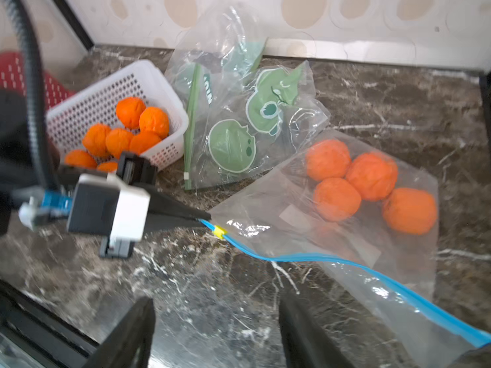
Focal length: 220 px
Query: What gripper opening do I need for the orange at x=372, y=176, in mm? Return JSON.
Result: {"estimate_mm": 71}
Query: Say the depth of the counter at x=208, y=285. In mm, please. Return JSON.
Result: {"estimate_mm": 383}
